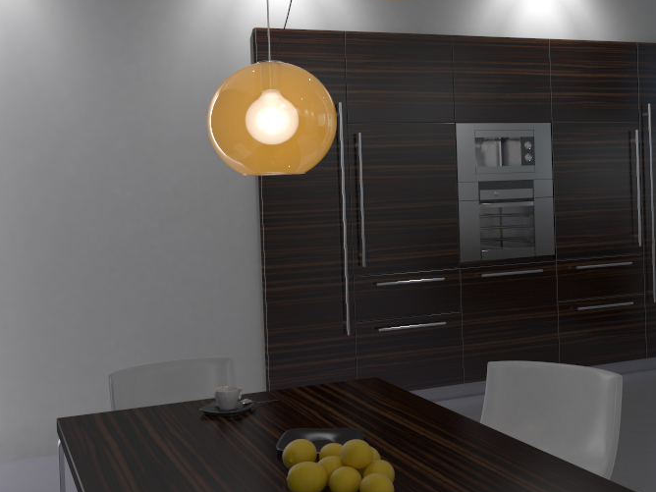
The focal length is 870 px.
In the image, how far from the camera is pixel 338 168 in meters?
5.62

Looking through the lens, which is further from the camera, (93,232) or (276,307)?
(276,307)

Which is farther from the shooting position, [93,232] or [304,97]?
[93,232]

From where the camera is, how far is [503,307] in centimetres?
614

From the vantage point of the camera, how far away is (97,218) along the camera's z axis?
202 inches

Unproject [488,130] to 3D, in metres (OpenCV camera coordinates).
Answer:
(1.12, -0.81, 6.03)

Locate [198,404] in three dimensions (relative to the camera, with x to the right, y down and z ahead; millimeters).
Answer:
(-428, 523, 2925)

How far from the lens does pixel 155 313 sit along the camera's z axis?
5290 millimetres

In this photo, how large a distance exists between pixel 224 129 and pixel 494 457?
3.59 ft

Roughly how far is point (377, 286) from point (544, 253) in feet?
4.38

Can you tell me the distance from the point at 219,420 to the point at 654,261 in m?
4.79

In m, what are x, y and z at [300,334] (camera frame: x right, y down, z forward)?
(-0.18, 0.56, 5.58)

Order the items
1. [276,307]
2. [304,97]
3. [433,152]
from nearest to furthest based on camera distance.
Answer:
[304,97] < [276,307] < [433,152]

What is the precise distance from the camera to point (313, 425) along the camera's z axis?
261 centimetres

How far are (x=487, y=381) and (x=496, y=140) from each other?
11.1ft

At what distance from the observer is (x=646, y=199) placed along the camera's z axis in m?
6.58

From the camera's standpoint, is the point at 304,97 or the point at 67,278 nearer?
the point at 304,97

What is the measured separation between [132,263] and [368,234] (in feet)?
5.03

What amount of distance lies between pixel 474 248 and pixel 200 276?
1.92 metres

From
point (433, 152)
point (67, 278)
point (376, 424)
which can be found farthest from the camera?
point (433, 152)

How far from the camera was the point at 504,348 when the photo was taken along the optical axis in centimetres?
616

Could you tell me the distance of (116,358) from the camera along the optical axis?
5.22 metres

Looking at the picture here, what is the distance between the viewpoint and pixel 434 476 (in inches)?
83.3
